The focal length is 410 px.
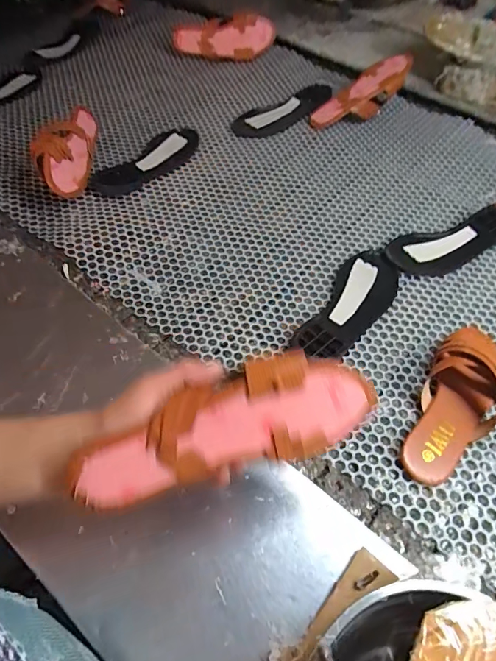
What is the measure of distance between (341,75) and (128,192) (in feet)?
2.196

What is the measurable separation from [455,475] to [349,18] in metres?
1.297

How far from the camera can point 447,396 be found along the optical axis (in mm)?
523

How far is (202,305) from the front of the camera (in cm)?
59.4

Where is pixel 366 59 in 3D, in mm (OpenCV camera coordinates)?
(313, -714, 1086)

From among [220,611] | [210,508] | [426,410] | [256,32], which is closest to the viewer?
[220,611]

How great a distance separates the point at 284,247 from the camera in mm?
677

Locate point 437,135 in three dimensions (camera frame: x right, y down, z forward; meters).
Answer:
(0.406, -0.419, 0.884)

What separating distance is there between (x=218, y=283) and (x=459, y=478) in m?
0.404

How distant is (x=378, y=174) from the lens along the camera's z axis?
2.642 ft

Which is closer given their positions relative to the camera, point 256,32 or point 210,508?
point 210,508

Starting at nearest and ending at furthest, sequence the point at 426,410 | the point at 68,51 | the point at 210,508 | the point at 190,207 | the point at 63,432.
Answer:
the point at 63,432 → the point at 210,508 → the point at 426,410 → the point at 190,207 → the point at 68,51

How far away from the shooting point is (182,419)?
11.86 inches

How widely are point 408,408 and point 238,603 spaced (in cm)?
29.5

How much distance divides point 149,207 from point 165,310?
24.1 centimetres

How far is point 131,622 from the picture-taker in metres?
0.371

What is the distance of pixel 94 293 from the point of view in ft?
1.992

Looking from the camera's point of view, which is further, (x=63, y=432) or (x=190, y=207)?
(x=190, y=207)

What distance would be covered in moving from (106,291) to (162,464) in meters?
0.370

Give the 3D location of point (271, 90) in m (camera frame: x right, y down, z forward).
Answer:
(0.059, -0.597, 1.025)

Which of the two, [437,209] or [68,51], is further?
[68,51]

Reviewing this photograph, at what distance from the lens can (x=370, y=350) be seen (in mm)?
570

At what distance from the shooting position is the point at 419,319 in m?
0.606
